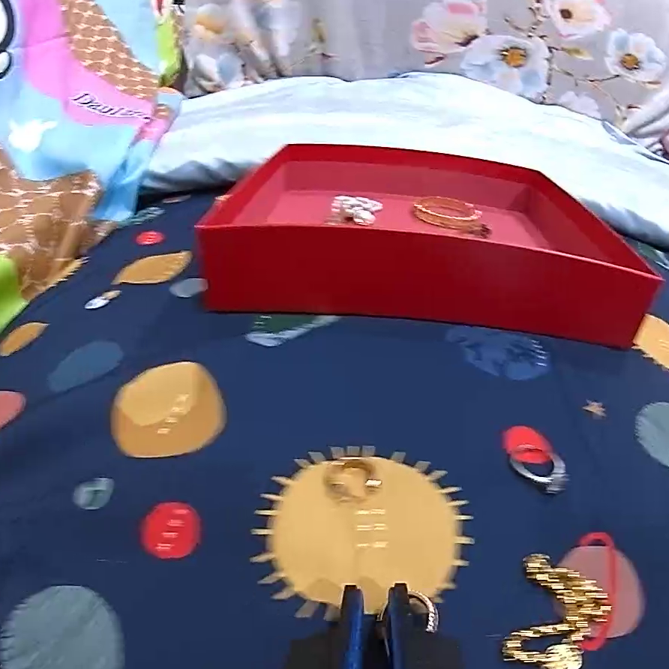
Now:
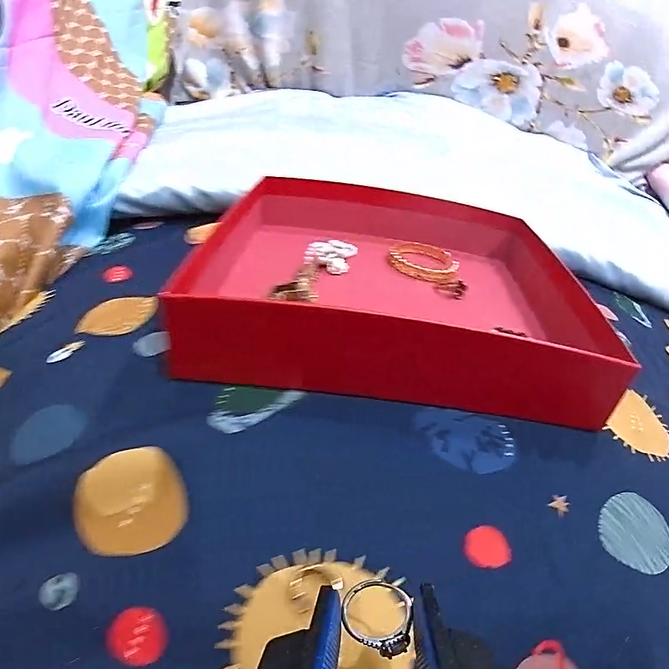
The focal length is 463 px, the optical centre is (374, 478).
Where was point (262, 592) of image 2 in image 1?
[300, 483]
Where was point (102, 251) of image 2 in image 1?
[133, 223]
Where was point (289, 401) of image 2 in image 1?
[324, 322]
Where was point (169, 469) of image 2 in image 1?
[206, 381]
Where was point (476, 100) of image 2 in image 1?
[487, 75]
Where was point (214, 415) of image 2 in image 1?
[251, 334]
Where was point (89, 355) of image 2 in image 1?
[126, 301]
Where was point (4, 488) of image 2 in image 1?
[41, 413]
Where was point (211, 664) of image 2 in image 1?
[247, 550]
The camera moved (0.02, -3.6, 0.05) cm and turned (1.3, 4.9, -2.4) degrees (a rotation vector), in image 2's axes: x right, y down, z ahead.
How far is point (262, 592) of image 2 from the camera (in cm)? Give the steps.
Match in image 1: (300, 483)
Lens distortion: small
With the camera's turn undone = (300, 483) rotated by (-1.3, -4.9, 2.4) degrees = (258, 490)
Shift in y = 490 - 592 = -102 px
Pixels from centre = 490 - 478 = 12 px
Depth = (focal length · move down - pixels from centre · move ahead) / shift = (463 · (-3.6) - 12 · 0.05) / (-102) = (-1666.8 - 0.6) / (-102) = -1667.4 / (-102) = 16.3 cm
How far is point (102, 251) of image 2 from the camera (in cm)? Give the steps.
Match in image 1: (133, 223)
Lens distortion: too large to triangulate
Estimated depth ≈ 30.9 cm
